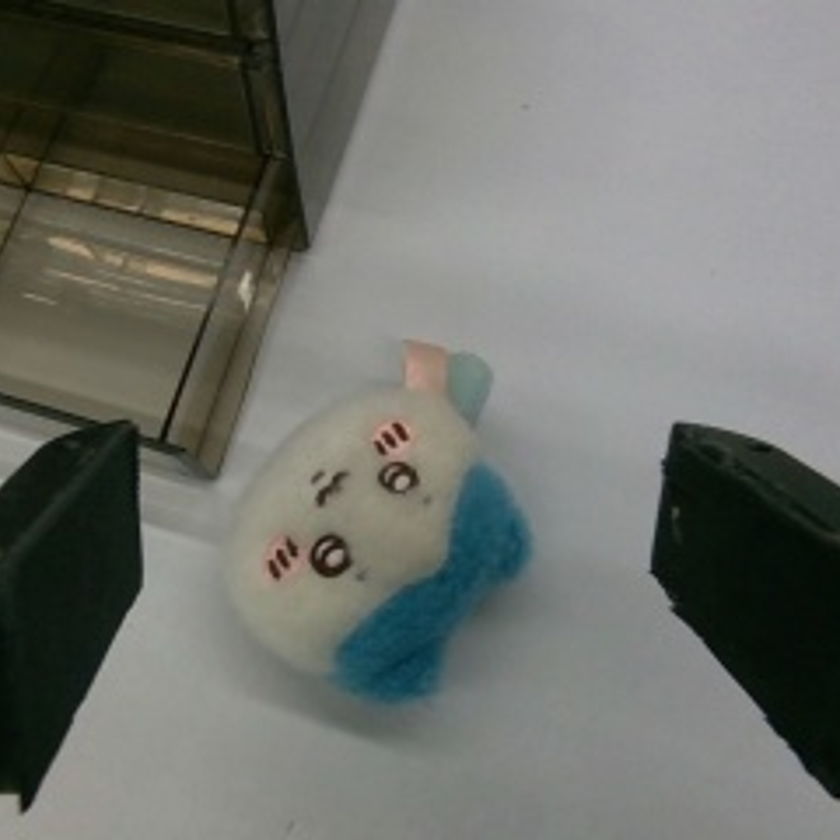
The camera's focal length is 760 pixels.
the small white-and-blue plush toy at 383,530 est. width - 5.0 centimeters.
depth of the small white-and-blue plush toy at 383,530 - 14.3 centimeters.
